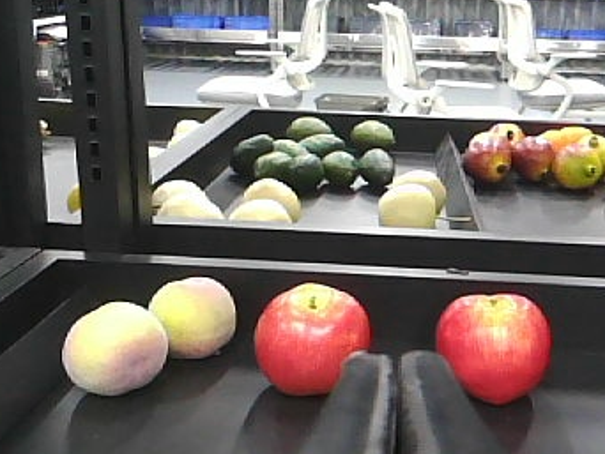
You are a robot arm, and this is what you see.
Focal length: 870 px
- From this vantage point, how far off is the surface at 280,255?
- approximately 95.6 cm
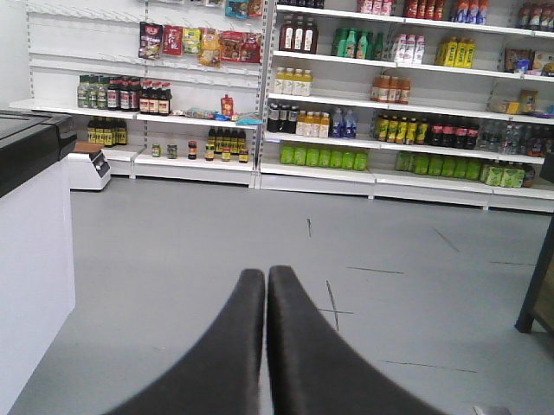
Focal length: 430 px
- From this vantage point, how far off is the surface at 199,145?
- approximately 345.5 cm
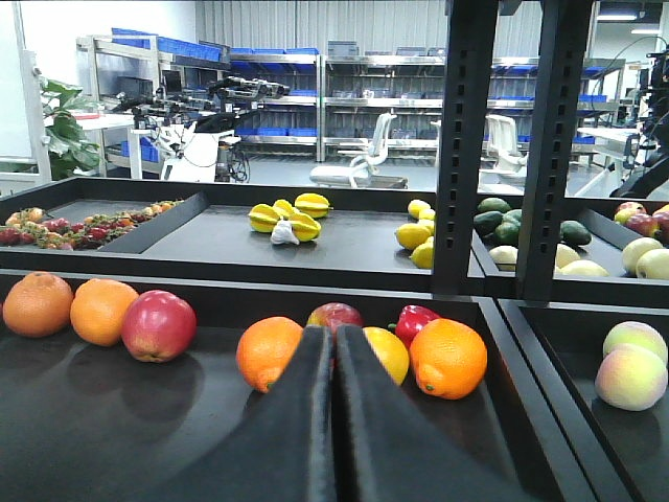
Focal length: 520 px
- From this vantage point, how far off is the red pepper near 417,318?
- approximately 70.6 cm
